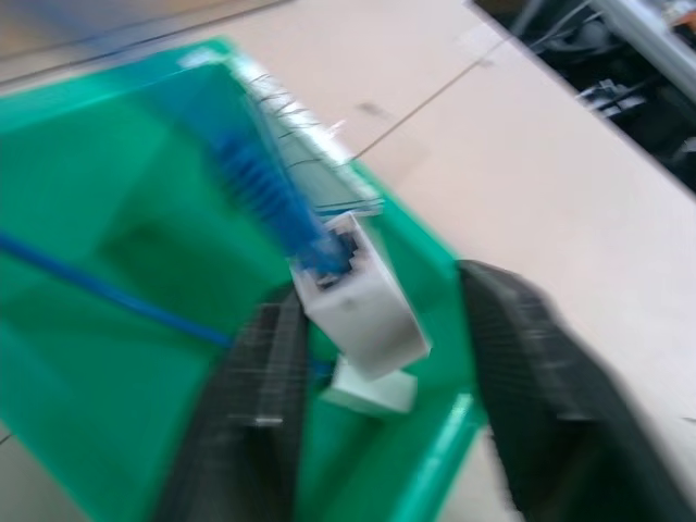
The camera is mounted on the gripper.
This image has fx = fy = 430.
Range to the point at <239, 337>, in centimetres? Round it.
8
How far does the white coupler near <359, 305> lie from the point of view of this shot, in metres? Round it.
0.09
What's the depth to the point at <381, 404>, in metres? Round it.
0.18
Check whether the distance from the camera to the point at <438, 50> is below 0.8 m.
Yes
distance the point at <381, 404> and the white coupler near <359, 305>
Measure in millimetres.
103
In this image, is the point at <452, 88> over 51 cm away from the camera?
No
